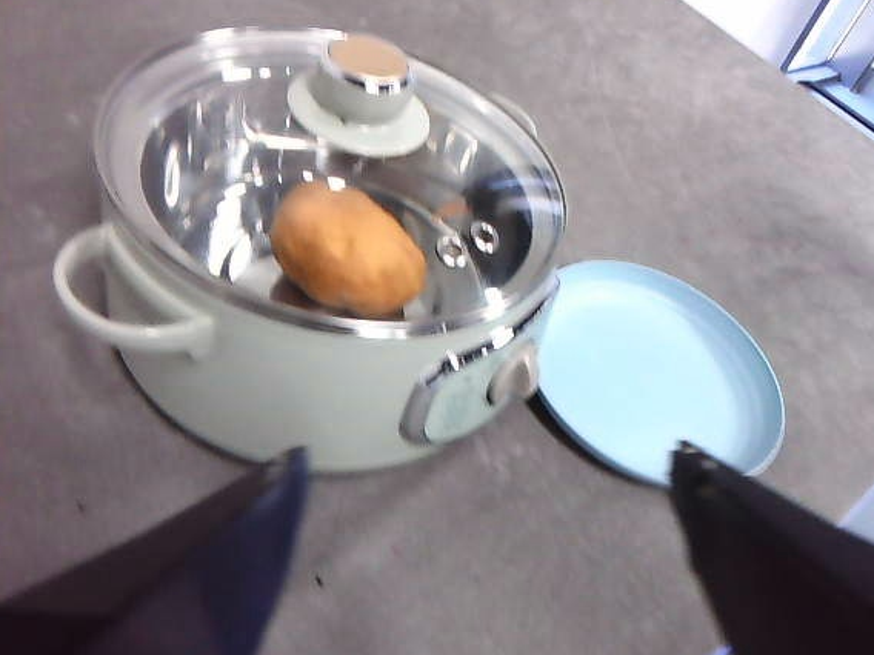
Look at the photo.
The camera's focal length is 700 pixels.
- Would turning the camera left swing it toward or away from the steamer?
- Toward.
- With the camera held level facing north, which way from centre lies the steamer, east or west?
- West.
